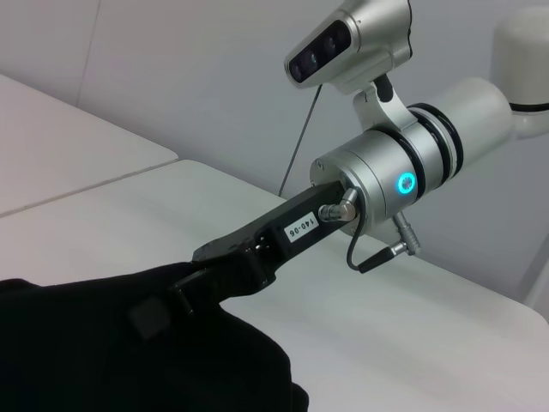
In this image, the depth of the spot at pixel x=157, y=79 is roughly 85.0 centimeters.
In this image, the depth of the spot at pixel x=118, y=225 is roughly 54.6 centimeters.
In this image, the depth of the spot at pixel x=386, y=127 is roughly 37.0 centimeters.
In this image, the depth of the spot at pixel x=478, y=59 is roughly 73.3 centimeters.
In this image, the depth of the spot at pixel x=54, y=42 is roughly 87.3 centimeters.
